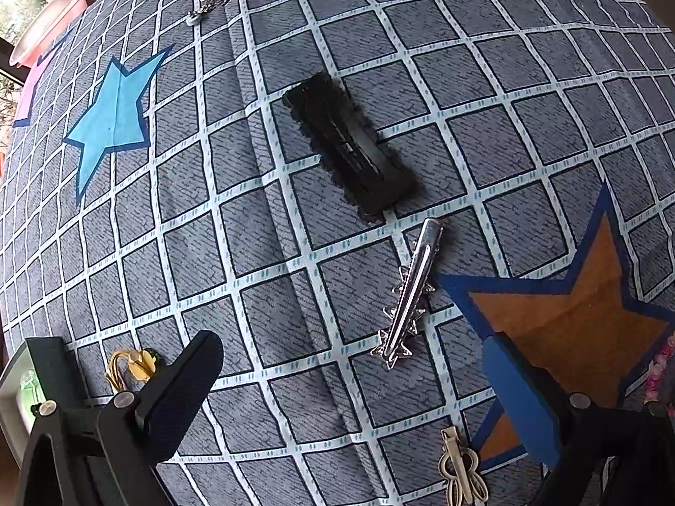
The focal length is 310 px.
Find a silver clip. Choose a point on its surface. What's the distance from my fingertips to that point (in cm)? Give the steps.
Where the fingertips would meet: pixel (351, 324), depth ≈ 13.1 cm
Silver clip: pixel (403, 316), depth ≈ 12.3 cm
Forward = object depth − fingertip depth = 12.3 − 13.1 = -0.8 cm
Right of the fingertips ≈ 2.1 cm
Down from the fingertips ≈ -0.5 cm
Distance = √(forward² + right² + down²) = √((-0.8)² + 2.1² + (-0.5)²) = 2.3 cm
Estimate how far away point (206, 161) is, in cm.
15.1
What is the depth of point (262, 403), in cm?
13.1
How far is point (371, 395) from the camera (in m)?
0.126
